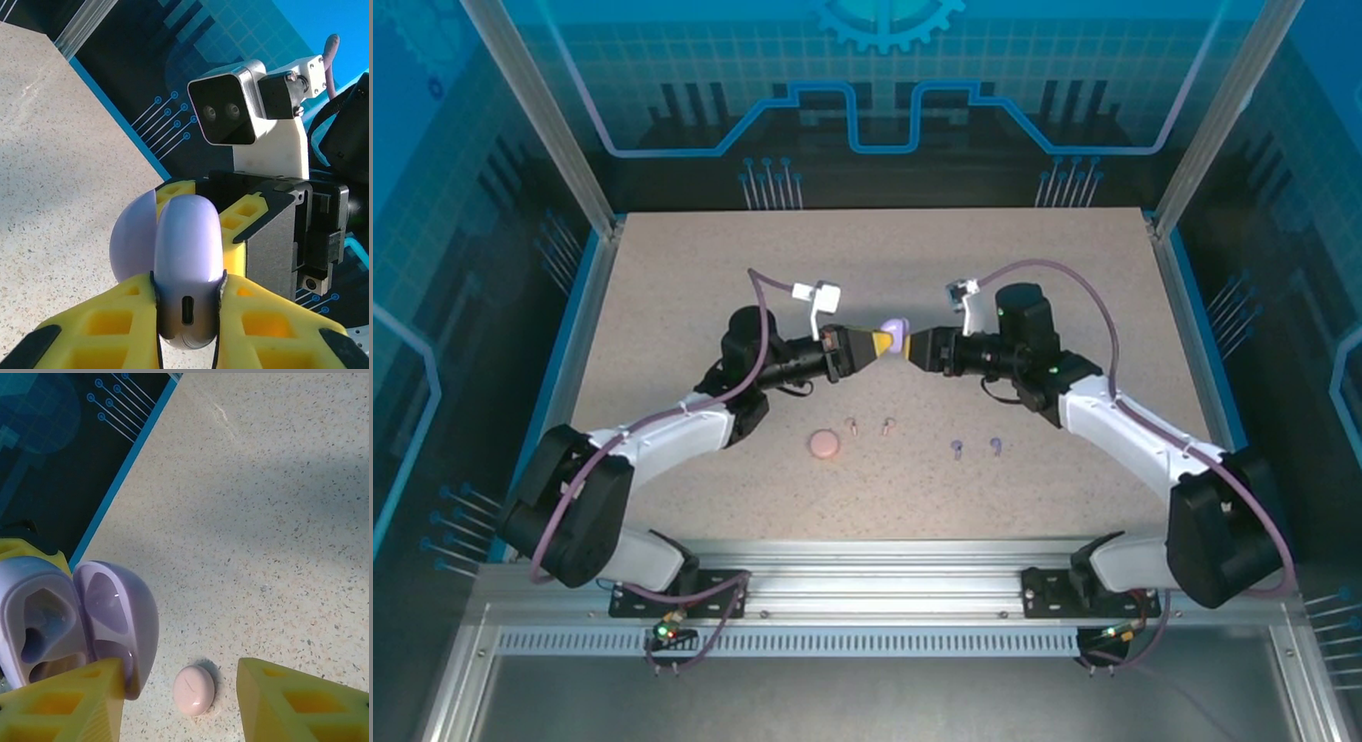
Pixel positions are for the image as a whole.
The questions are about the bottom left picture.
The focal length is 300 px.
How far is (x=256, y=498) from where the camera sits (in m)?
0.38

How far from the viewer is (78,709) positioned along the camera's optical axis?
0.06 m

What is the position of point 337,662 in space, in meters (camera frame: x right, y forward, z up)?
(0.124, 0.243, -0.085)

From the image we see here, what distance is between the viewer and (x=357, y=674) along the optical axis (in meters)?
0.23

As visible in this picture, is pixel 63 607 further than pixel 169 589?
No

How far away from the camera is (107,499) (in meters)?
0.72

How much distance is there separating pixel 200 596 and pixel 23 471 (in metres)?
0.49

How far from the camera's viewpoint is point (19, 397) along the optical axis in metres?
0.59

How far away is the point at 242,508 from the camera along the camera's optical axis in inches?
15.22

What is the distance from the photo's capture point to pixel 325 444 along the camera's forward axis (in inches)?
13.37

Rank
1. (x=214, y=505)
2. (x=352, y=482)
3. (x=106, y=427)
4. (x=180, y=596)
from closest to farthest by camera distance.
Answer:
(x=352, y=482), (x=180, y=596), (x=214, y=505), (x=106, y=427)

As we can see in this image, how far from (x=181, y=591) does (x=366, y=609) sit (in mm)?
216

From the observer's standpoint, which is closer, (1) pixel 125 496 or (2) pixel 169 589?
(2) pixel 169 589

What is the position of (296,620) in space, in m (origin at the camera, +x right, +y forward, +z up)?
(0.103, 0.280, -0.058)

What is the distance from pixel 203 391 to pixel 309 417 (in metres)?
0.29

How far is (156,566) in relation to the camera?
461mm

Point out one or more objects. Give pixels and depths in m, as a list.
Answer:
- empty wells (38, 623): 0.081 m

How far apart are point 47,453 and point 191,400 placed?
0.33 meters
